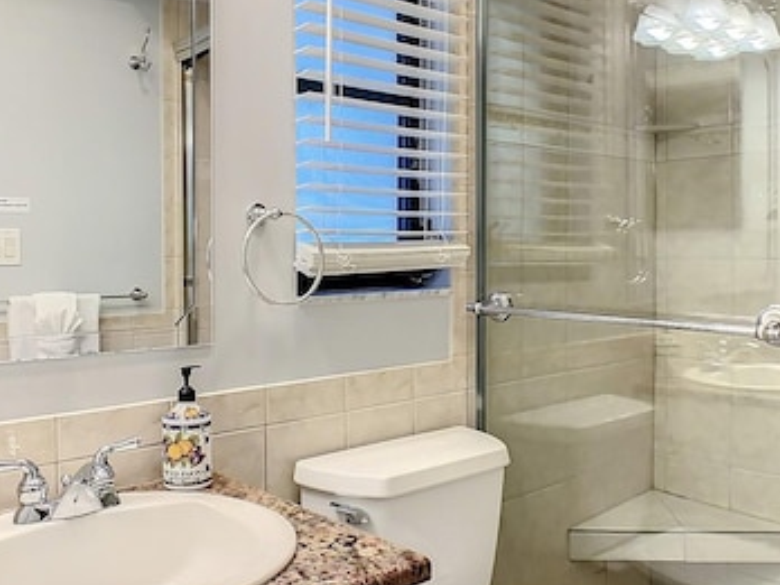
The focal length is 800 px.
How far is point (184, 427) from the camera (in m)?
1.352
